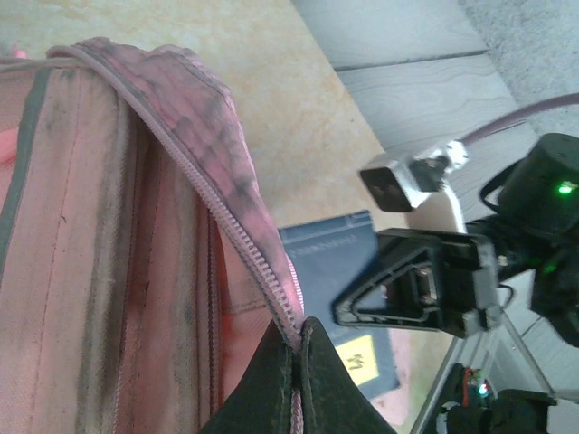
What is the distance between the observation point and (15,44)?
0.330m

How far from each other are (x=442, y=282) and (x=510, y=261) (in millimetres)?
69

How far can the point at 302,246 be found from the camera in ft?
0.640

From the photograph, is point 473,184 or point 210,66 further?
point 473,184

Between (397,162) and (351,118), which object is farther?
(351,118)

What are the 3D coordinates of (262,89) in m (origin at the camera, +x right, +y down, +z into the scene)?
(-0.036, -0.186, 0.516)

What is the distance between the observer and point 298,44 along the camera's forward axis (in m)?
0.598

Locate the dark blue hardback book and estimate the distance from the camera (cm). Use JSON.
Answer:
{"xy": [335, 262], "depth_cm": 20.2}

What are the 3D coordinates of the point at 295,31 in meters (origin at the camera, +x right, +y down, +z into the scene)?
(0.014, -0.318, 0.604)

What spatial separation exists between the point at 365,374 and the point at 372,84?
572mm

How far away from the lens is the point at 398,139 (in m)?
0.674

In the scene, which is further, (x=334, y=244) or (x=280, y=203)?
(x=280, y=203)

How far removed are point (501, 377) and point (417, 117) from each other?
0.493 m

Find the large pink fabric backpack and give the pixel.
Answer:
(109,227)

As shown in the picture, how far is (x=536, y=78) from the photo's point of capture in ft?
1.713

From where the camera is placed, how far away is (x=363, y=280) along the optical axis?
20.6cm

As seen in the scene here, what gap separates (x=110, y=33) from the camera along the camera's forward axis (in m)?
0.396

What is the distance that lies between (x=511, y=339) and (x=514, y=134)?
0.399 m

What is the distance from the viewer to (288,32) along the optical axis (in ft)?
1.943
